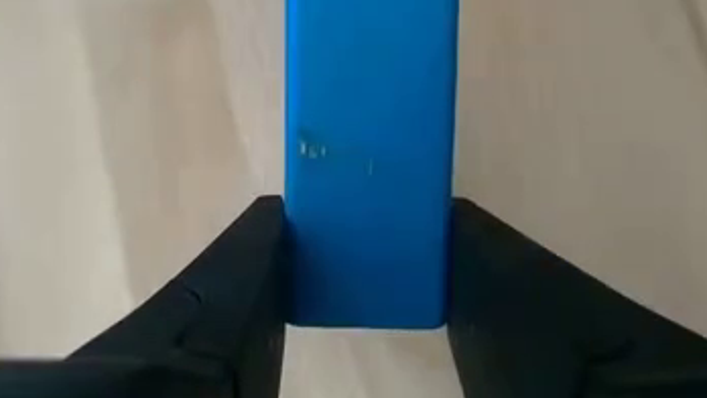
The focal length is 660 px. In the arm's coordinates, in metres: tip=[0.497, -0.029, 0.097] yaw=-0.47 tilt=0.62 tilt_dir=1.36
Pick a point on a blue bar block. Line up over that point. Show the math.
Blue bar block: pixel (372, 17)
Spot straight below the gripper: (362, 240)
Offset right in the picture ≈ 0.005 m
Offset up in the picture ≈ 0.028 m
Picture right, in the arm's axes = (cos(yaw), sin(yaw)) = (cos(-0.47), sin(-0.47)) = (0.892, -0.453)
Picture up, in the arm's axes = (-sin(yaw), cos(yaw)) = (0.453, 0.892)
Move = offset right × picture right + offset up × picture up = 0.005 × (0.892, -0.453) + 0.028 × (0.453, 0.892) = (0.017, 0.023) m
New position = tip + move = (0.497, -0.029) + (0.017, 0.023) = (0.514, -0.006) m
Length of the move = √(0.017² + 0.023²) = 0.029 m
Lined up to begin with (within 0.02 m)? 0.029 ≥ 0.02, so no
